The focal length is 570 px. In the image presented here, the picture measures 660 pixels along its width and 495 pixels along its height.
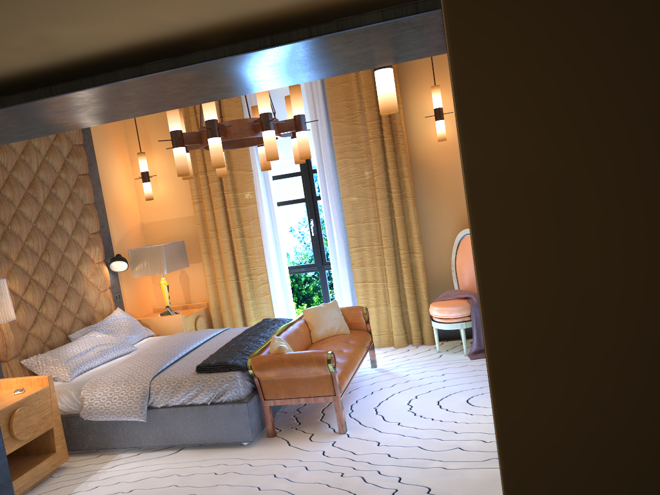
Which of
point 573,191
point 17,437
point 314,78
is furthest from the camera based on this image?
point 17,437

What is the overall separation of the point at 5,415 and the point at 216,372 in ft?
4.42

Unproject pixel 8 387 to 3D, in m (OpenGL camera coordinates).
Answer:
(-2.31, -0.92, -4.12)

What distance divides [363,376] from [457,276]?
1.47 meters

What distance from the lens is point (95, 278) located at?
5.62 m

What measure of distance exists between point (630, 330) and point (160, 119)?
6139 mm

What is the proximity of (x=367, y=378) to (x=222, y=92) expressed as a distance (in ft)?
11.2

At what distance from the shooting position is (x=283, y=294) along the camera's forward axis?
20.7 feet

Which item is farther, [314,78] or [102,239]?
[102,239]

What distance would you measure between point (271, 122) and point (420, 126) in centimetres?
241

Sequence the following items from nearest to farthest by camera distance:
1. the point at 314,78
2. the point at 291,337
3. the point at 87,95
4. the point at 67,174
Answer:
the point at 87,95
the point at 314,78
the point at 291,337
the point at 67,174

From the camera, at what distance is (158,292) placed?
6748mm

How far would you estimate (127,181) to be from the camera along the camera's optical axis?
652 cm

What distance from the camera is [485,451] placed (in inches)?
134

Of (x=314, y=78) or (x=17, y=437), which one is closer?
(x=314, y=78)

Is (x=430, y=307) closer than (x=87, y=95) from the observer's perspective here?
No

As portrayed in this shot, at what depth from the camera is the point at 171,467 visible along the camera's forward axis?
12.6 ft

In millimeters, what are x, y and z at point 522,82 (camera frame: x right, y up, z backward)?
(374, 343, -1110)

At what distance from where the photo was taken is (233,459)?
151 inches

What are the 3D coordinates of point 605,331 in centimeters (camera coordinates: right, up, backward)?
(55, -14, -114)

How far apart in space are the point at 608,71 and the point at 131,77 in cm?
145

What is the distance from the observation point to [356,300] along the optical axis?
615 cm

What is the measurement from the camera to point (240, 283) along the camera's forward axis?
247 inches
